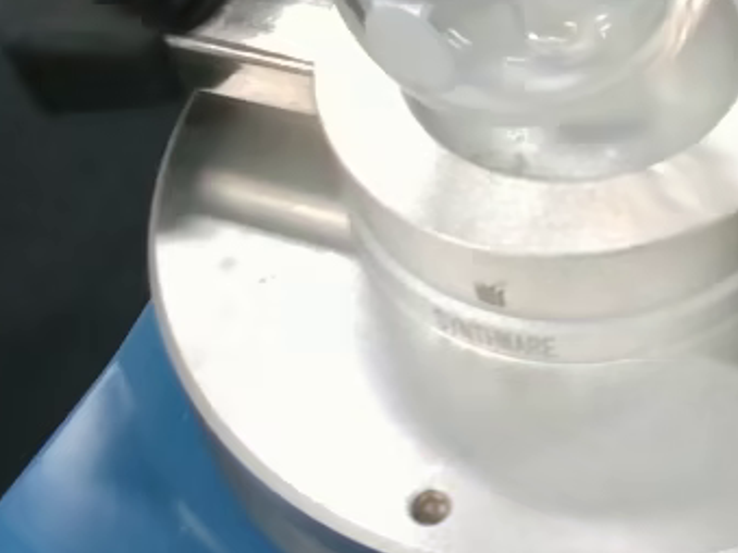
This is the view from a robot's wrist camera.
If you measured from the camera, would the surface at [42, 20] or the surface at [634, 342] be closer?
the surface at [634, 342]

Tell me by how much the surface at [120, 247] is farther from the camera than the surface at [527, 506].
16.1cm

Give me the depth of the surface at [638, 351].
19.1cm

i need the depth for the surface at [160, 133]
36.5cm

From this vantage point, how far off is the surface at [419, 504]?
18.8cm

